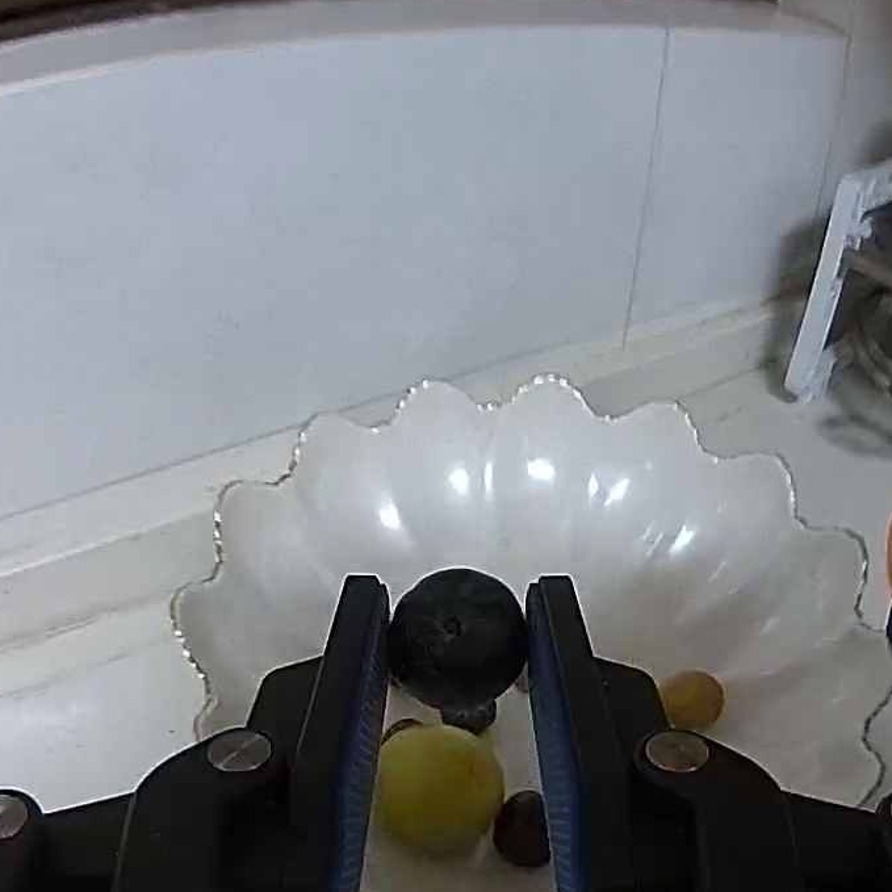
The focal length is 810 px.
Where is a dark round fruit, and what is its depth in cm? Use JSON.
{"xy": [453, 641], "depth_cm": 11.4}
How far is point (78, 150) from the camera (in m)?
0.27
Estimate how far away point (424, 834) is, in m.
0.24
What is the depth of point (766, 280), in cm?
55.2
